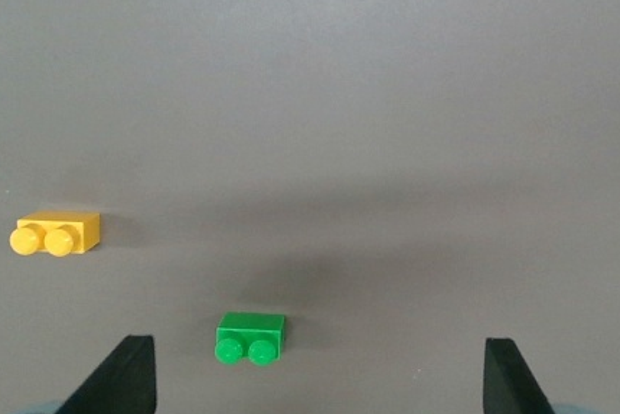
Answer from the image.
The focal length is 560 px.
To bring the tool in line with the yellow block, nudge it left.
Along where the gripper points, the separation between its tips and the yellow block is 35 cm.
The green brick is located 41 cm from the end effector's fingertips.
